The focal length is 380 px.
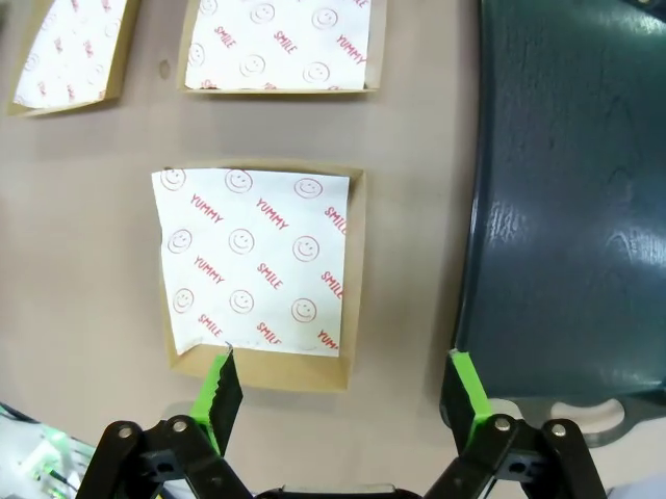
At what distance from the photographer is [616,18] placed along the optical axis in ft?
0.67

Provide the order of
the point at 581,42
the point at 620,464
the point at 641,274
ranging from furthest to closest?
the point at 620,464
the point at 641,274
the point at 581,42

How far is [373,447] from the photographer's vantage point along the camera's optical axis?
27.9 cm

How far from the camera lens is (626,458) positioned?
0.27m

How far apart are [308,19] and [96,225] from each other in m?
0.23

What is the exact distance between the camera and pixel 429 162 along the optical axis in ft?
0.79

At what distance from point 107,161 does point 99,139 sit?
0.02m

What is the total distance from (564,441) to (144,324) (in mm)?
290

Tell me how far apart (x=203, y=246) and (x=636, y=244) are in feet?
1.08

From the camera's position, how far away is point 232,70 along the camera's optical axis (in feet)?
0.76

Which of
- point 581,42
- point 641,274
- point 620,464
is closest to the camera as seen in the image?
point 581,42

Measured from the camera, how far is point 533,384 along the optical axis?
0.26m

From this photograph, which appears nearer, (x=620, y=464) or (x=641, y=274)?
(x=641, y=274)

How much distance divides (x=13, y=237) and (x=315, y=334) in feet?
1.02

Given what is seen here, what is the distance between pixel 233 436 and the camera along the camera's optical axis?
0.29 metres

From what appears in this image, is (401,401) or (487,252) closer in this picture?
(487,252)

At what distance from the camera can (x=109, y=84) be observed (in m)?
0.23

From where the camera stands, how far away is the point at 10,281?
0.28 metres

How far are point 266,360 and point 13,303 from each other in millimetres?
283

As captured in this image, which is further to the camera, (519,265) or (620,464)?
(620,464)

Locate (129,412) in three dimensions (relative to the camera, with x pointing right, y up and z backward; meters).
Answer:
(-0.187, -0.141, -0.291)

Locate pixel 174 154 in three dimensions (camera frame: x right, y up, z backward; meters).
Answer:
(-0.116, 0.076, -0.252)

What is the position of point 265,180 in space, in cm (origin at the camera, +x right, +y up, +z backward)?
(-4.3, 4.9, -23.3)
